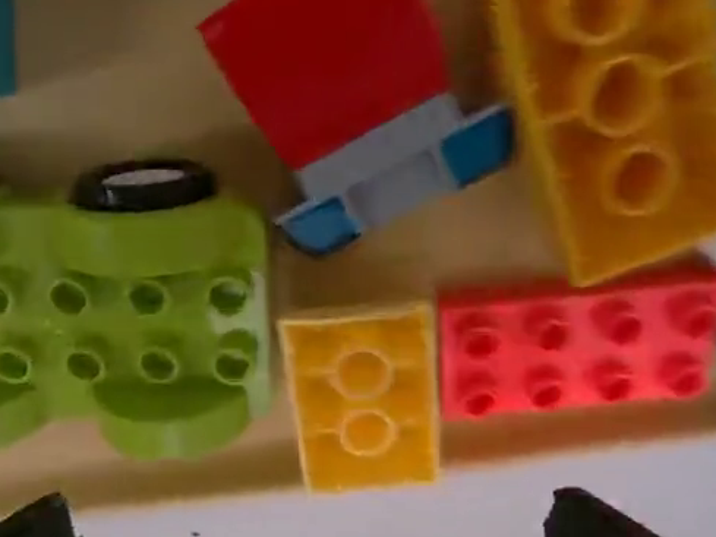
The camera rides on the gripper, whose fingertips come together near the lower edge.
Relative to the jaws, the side-to-side position of the red block located at [580, 343] is 0.06 m right.
In the end effector's own frame, reaching the longer orange block located at [621, 98] takes a move of 0.05 m right, 0.06 m up and 0.04 m forward.
For the fingers to line up with the small yellow-orange block located at [360, 400], the hand should shift 0.01 m right.
Along the camera's viewing axis, the red block located at [580, 343] is 0.13 m out.
